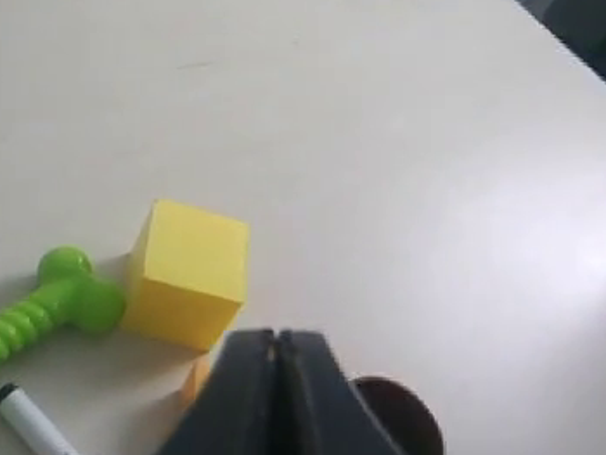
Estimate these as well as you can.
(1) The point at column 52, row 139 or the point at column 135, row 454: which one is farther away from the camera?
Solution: the point at column 52, row 139
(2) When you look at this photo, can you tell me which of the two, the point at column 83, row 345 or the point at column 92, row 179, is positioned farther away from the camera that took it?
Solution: the point at column 92, row 179
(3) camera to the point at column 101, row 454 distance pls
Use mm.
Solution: 466 millimeters
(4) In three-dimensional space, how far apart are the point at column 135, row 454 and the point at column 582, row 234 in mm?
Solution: 464 millimeters
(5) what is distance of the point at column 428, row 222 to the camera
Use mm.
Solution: 694 millimeters
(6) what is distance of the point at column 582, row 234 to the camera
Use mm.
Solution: 769 millimeters
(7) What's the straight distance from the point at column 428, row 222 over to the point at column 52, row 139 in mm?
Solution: 301 millimeters
